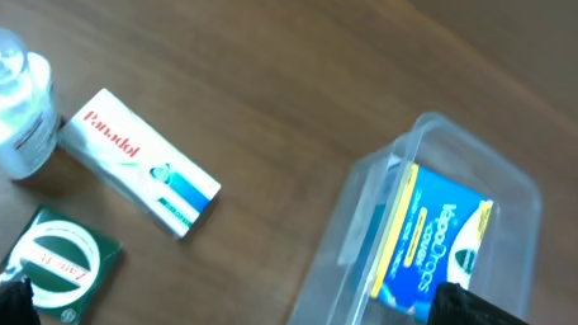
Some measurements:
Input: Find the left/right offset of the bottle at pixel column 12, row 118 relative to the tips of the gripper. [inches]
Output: 4.7 inches to the left.
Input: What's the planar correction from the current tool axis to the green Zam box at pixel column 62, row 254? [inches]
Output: 4.5 inches to the left, 4.2 inches down.
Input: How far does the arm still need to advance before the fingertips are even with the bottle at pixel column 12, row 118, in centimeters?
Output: 13.4 centimeters.
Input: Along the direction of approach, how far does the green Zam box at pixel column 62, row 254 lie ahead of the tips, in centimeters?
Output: 14.7 centimeters.
